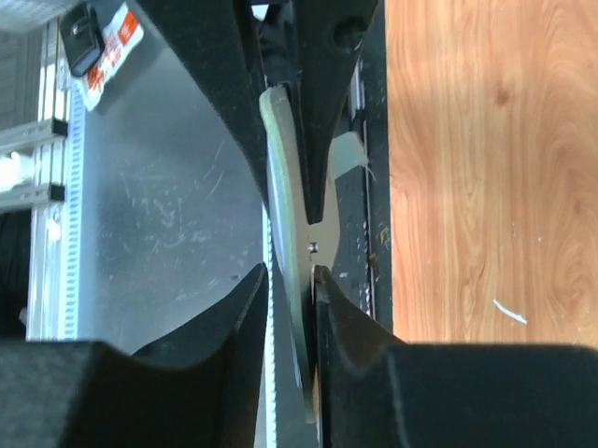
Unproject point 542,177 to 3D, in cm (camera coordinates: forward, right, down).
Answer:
(36.8, 22.8, -4.3)

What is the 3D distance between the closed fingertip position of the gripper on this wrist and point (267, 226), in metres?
0.342

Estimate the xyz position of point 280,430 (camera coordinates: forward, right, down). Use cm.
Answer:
(45.7, -2.0, 23.5)

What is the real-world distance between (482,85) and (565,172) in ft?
0.383

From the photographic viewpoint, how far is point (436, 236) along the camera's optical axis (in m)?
0.405

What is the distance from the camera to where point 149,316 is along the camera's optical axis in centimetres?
56.1

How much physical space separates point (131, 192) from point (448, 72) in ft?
1.505

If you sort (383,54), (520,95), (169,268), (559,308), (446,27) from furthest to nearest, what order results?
1. (169,268)
2. (383,54)
3. (446,27)
4. (520,95)
5. (559,308)

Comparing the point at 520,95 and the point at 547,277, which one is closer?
the point at 547,277

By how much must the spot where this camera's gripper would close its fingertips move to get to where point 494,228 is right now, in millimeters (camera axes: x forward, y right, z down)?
(233, 192, -15)

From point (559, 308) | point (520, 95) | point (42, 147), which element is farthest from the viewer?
point (42, 147)

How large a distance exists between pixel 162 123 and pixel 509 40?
0.453 metres

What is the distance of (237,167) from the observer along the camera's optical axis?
1.699 ft

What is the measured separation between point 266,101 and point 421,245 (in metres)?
0.340

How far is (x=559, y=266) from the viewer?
14.02 inches

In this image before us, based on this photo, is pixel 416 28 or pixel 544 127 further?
pixel 416 28

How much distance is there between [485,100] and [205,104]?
0.354m

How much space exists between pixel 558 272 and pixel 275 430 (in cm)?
34.2

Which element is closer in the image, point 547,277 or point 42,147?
point 547,277

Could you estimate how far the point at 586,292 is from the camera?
34.5 centimetres

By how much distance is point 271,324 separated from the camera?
475 millimetres

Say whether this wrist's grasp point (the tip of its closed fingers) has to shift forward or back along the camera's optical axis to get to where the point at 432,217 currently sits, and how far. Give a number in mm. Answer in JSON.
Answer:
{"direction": "forward", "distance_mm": 260}

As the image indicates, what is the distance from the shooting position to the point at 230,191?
520 millimetres

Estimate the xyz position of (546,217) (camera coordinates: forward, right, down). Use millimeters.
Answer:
(364, 229, -7)

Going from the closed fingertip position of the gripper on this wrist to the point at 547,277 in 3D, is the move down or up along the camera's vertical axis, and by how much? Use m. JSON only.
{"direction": "down", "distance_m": 0.030}

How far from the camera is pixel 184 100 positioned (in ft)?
1.869

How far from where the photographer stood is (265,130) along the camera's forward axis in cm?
11.3
